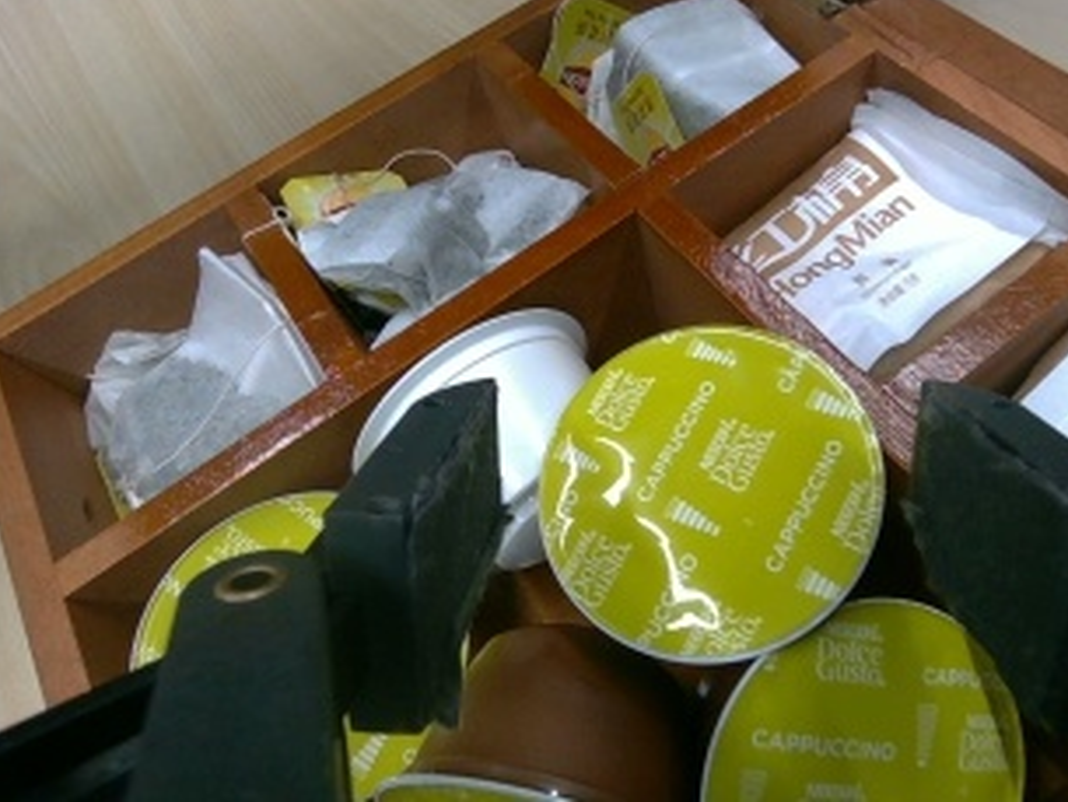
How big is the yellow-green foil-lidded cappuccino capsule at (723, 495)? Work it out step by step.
True span ≈ 5.3 cm
Edges: (541, 495), (884, 495)
Apparent span = 884 − 541 = 343 px
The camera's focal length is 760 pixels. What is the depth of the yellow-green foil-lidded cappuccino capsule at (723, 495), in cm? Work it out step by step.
Distance = focal length × true span ÷ apparent span = 760 × 5.3 ÷ 343 = 11.7 cm
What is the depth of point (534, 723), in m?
0.109
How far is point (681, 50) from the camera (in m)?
0.170
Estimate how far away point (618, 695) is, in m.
0.115
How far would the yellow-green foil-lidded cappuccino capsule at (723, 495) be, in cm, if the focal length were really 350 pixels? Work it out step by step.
Distance = focal length × true span ÷ apparent span = 350 × 5.3 ÷ 343 = 5.4 cm
